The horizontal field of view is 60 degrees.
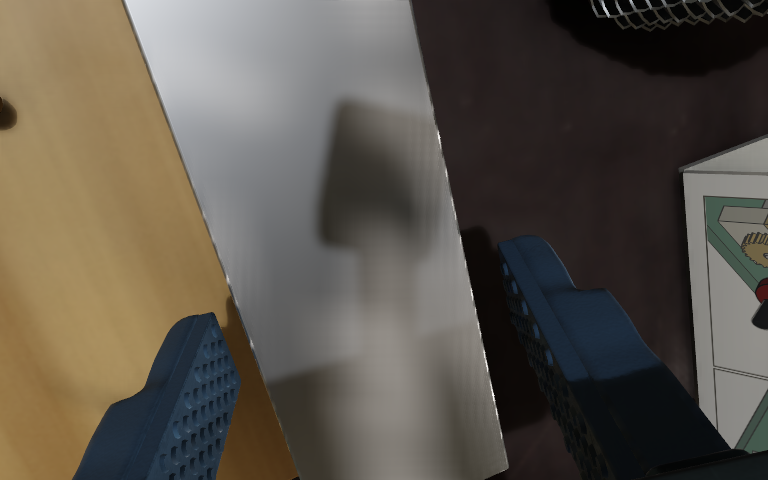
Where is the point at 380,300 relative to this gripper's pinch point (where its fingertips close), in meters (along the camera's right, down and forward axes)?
(0.004, -0.003, 0.002)

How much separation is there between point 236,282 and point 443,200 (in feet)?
0.162

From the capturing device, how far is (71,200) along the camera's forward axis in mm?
184

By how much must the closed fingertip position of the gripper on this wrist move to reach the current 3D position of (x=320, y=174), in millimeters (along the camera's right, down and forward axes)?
(-9, -31, -12)

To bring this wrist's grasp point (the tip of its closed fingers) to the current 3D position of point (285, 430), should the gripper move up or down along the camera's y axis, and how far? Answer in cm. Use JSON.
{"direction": "down", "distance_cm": 2.8}

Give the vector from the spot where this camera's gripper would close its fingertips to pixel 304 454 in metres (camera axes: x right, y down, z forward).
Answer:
(-0.015, 0.035, 0.009)

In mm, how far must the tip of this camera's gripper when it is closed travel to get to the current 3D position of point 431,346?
21

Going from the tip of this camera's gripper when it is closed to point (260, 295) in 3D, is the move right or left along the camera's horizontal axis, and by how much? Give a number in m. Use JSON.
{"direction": "left", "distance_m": 0.022}

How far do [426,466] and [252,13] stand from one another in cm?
11.8

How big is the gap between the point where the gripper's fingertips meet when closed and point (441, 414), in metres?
0.038

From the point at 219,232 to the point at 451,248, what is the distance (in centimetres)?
5.3

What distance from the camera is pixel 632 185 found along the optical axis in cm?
25.4

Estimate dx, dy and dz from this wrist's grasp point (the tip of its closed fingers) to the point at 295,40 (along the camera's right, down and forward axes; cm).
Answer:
(-1.3, -5.6, -2.2)

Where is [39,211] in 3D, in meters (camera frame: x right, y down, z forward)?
(-0.095, -0.008, 0.183)

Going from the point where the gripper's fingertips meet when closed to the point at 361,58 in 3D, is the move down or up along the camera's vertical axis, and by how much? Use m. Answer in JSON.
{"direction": "up", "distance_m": 0.054}

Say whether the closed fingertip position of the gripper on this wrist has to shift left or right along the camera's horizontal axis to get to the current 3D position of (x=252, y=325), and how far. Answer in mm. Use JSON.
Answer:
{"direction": "left", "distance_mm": 24}

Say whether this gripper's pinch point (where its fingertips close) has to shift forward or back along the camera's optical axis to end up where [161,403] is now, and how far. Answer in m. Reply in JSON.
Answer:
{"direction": "back", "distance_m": 0.033}

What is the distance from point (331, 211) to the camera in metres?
0.143

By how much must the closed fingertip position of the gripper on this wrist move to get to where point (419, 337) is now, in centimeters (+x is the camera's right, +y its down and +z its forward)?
(1.3, 0.7, 0.8)

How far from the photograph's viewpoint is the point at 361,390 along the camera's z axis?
160 millimetres
